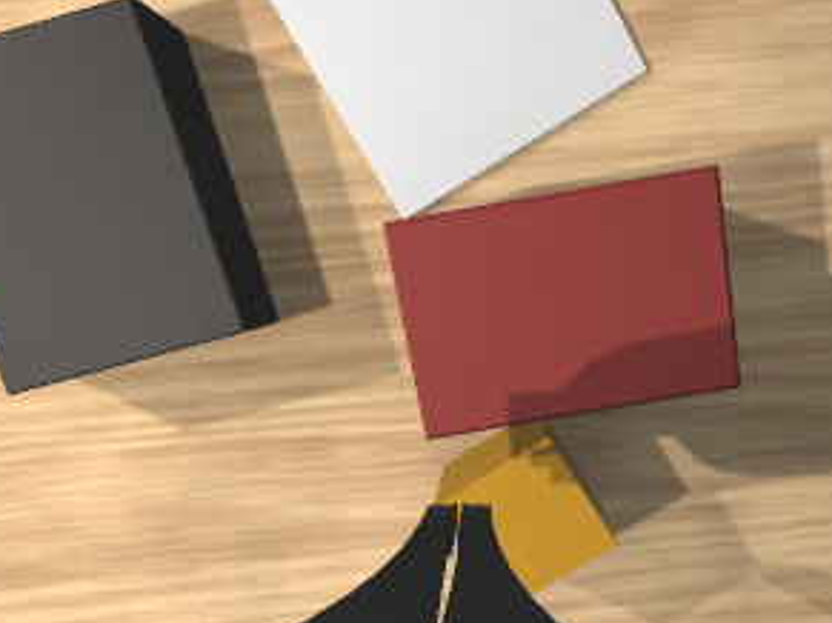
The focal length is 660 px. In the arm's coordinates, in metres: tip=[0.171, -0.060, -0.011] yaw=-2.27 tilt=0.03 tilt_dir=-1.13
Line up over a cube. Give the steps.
Cube: at (530, 501)
Spot straight below the gripper: (471, 433)
Error right in the image: about 0.018 m
Error up in the image: about -0.009 m
Image right, in the arm's axes = (cos(yaw), sin(yaw)) = (cos(-2.27), sin(-2.27)) = (-0.644, -0.765)
Image up, in the arm's axes = (-sin(yaw), cos(yaw)) = (0.765, -0.644)
Move = error right * image right + error up * image up = 0.018 * (-0.644, -0.765) + (-0.009) * (0.765, -0.644) = (-0.018, -0.008) m
Goal = tip + move = (0.171, -0.060) + (-0.018, -0.008) = (0.153, -0.068) m
Length of the move = sqrt((-0.018)^2 + (-0.008)^2) = 0.01970 m
Lined up to begin with (within 0.02 m)? 0.01970 < 0.02, so yes
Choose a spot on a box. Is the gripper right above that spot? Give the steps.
Box: at (81, 192)
Spot straight below the gripper: (471, 433)
Error right in the image: about -0.100 m
Error up in the image: about 0.072 m
Image right, in the arm's axes = (cos(yaw), sin(yaw)) = (cos(-2.27), sin(-2.27)) = (-0.644, -0.765)
Image up, in the arm's axes = (-sin(yaw), cos(yaw)) = (0.765, -0.644)
Move = error right * image right + error up * image up = -0.100 * (-0.644, -0.765) + 0.072 * (0.765, -0.644) = (0.119, 0.030) m
Goal = tip + move = (0.171, -0.060) + (0.119, 0.030) = (0.290, -0.030) m
Length of the move = sqrt(0.119^2 + 0.030^2) = 0.123 m
Lined up (within 0.02 m)? 0.123 >= 0.02, so no
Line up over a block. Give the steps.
Block: at (567, 301)
Spot straight below the gripper: (471, 433)
Error right in the image: about 0.025 m
Error up in the image: about 0.047 m
Image right, in the arm's axes = (cos(yaw), sin(yaw)) = (cos(-2.27), sin(-2.27)) = (-0.644, -0.765)
Image up, in the arm's axes = (-sin(yaw), cos(yaw)) = (0.765, -0.644)
Move = error right * image right + error up * image up = 0.025 * (-0.644, -0.765) + 0.047 * (0.765, -0.644) = (0.020, -0.049) m
Goal = tip + move = (0.171, -0.060) + (0.020, -0.049) = (0.191, -0.109) m
Length of the move = sqrt(0.020^2 + (-0.049)^2) = 0.053 m
Lined up to begin with (within 0.02 m)? 0.053 >= 0.02, so no
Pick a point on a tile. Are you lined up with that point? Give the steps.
Tile: at (447, 10)
Spot straight below the gripper: (471, 433)
Error right in the image: about -0.006 m
Error up in the image: about 0.125 m
Image right, in the arm's axes = (cos(yaw), sin(yaw)) = (cos(-2.27), sin(-2.27)) = (-0.644, -0.765)
Image up, in the arm's axes = (-sin(yaw), cos(yaw)) = (0.765, -0.644)
Move = error right * image right + error up * image up = -0.006 * (-0.644, -0.765) + 0.125 * (0.765, -0.644) = (0.099, -0.076) m
Goal = tip + move = (0.171, -0.060) + (0.099, -0.076) = (0.270, -0.136) m
Length of the move = sqrt(0.099^2 + (-0.076)^2) = 0.125 m
Lined up (within 0.02 m)? 0.125 >= 0.02, so no
